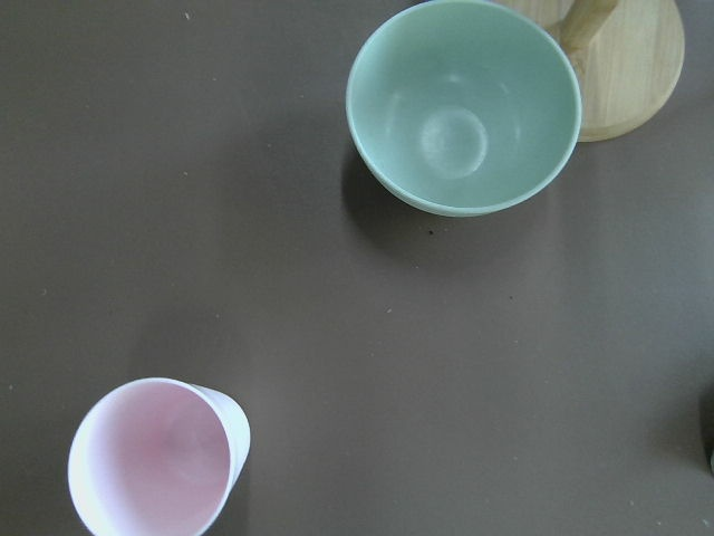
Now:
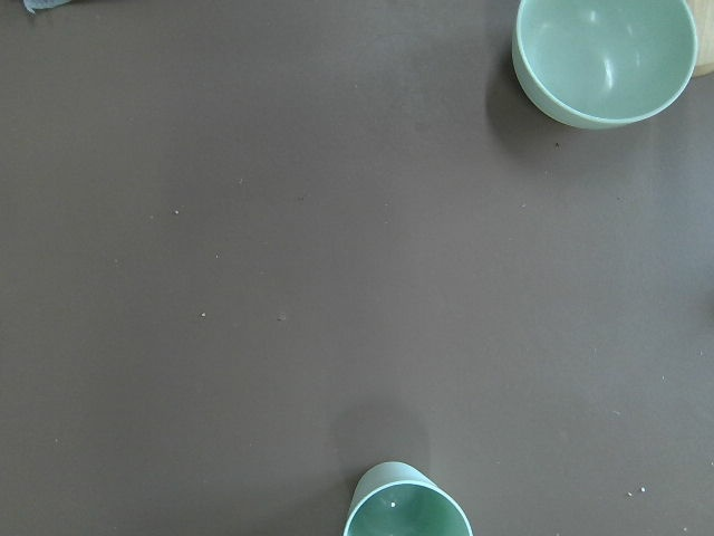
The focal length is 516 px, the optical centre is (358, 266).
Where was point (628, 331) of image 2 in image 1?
[530, 475]
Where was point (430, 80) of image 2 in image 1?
[270, 165]
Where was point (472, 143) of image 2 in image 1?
[322, 237]
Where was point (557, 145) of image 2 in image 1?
[429, 234]
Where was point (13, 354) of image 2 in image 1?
out of view
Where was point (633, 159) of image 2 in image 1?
[527, 246]
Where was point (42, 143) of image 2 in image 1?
out of view
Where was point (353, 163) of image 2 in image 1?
[174, 270]
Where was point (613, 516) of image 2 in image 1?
out of view
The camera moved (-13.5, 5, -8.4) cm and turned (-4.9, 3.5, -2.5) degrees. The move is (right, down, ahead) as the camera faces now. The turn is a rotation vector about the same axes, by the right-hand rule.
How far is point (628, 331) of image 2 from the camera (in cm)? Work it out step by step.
Same point in image 1: (530, 475)
Lens distortion: small
With the camera's turn undone = (530, 475) rotated by (4.9, -3.5, 2.5) degrees = (483, 428)
Parallax in x = 483 - 628 = -145 px
Pixels from centre = 483 - 358 = 125 px
Depth = (focal length * move right - pixels from centre * move ahead) / parallax = (516 * (-13.5) - 125 * (-8.4)) / (-145) = (-6966 - (-1050)) / (-145) = -5916 / (-145) = 40.8 cm
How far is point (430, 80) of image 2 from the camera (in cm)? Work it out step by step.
Same point in image 1: (270, 165)
Lens distortion: small
With the camera's turn undone = (270, 165) rotated by (4.9, -3.5, 2.5) degrees = (241, 112)
Parallax in x = 241 - 430 = -189 px
Pixels from centre = 241 - 358 = -117 px
Depth = (focal length * move right - pixels from centre * move ahead) / parallax = (516 * (-13.5) - (-117) * (-8.4)) / (-189) = (-6966 - 982.8) / (-189) = -7948.8 / (-189) = 42.1 cm
